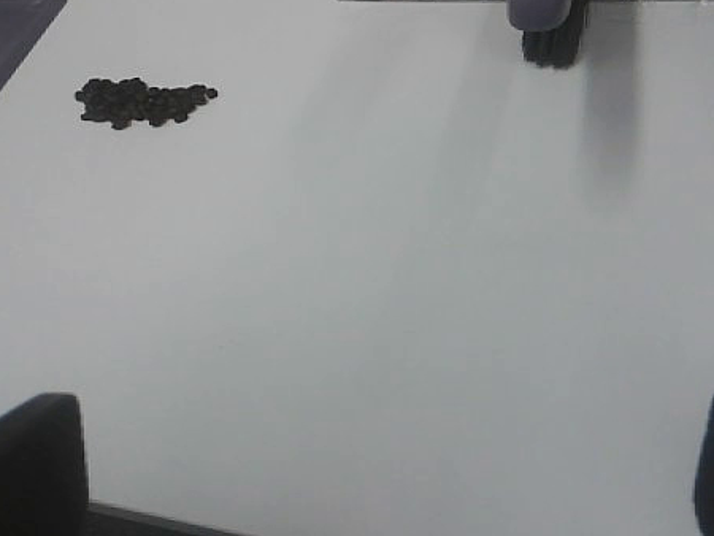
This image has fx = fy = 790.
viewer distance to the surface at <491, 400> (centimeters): 37.1
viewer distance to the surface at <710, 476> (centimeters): 11.7
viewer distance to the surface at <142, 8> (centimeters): 62.5
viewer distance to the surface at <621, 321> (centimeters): 38.5
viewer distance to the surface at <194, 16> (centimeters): 60.8
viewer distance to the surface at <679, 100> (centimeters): 47.1
